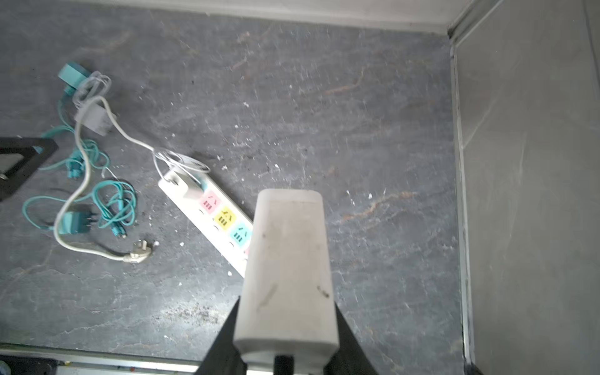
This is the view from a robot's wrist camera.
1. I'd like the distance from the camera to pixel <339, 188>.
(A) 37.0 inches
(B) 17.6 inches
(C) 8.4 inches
(B)
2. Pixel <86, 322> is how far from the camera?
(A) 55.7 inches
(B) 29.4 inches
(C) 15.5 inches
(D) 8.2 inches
(C)
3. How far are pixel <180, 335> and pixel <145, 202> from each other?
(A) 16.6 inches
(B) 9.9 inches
(B)
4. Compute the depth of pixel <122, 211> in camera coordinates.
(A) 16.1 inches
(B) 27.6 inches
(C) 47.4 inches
(A)
